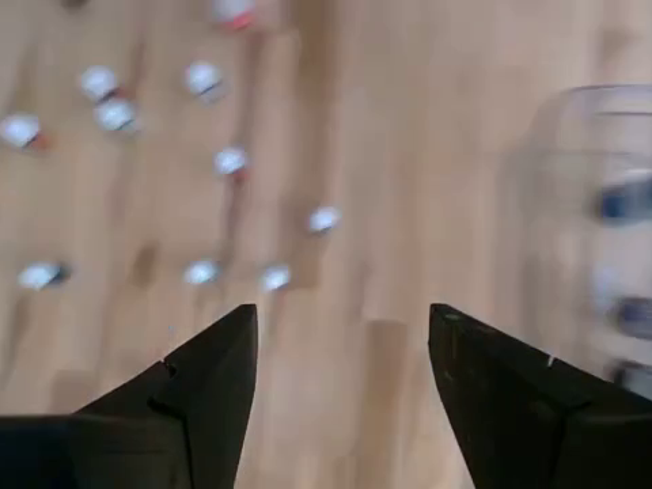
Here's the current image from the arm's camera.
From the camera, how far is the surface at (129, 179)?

~38.8 centimeters.

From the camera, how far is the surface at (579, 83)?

~40.6 centimeters.

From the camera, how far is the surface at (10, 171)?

~38.5 centimeters.

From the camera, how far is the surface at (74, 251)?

~38.1 centimeters.

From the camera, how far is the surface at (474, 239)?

~39.1 centimeters.

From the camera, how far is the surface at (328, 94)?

~39.9 centimeters.

